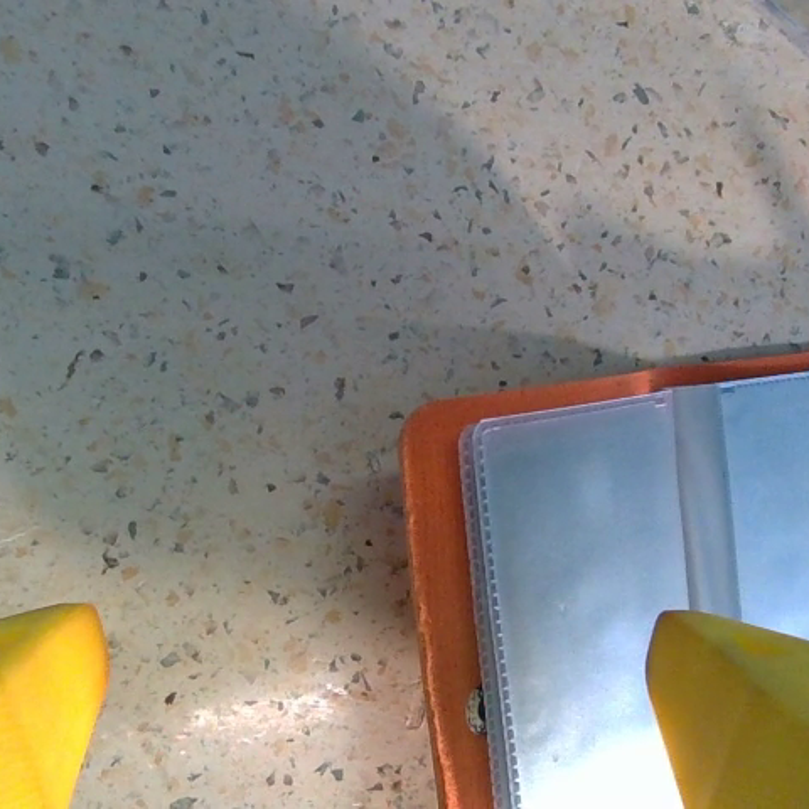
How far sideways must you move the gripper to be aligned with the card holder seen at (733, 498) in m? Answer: Measured left/right from the fingertips, the card holder seen at (733, 498) sits 0.077 metres right.
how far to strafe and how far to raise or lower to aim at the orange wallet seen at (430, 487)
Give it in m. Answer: The planar move that aligns the end effector with the orange wallet seen at (430, 487) is 0.009 metres right and 0.009 metres up.
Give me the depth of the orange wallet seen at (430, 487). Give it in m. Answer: The camera sees the orange wallet seen at (430, 487) at a depth of 0.113 metres.
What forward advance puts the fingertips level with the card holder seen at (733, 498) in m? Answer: The remaining forward travel before the fingers are even with the card holder seen at (733, 498) is 0.050 metres.
